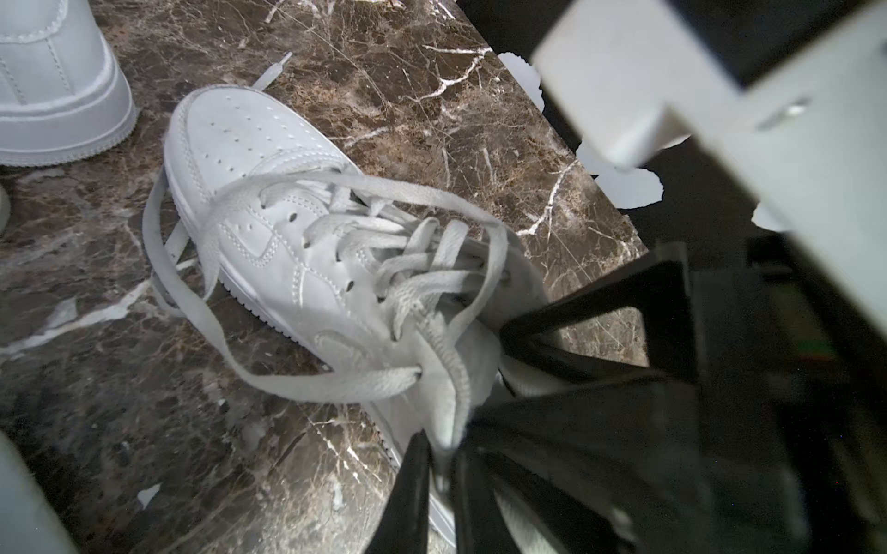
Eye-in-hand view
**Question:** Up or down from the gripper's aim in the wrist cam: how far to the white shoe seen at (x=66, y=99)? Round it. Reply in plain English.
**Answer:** Jog 9 centimetres up.

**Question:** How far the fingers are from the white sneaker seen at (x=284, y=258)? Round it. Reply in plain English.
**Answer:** My estimate: 9 centimetres.

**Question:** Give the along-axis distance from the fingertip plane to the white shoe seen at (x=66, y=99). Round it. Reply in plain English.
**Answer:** Still 9 centimetres.

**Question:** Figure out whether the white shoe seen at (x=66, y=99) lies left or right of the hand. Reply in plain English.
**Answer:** The white shoe seen at (x=66, y=99)? left.

